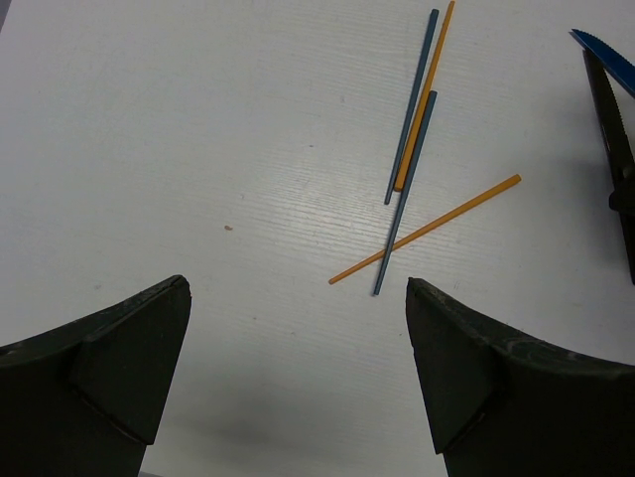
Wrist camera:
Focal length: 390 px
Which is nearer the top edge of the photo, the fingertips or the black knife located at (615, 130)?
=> The black knife located at (615, 130).
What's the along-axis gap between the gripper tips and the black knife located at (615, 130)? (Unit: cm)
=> About 21.2 centimetres.
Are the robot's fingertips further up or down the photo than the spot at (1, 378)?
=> Up.
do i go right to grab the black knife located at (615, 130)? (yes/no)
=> yes
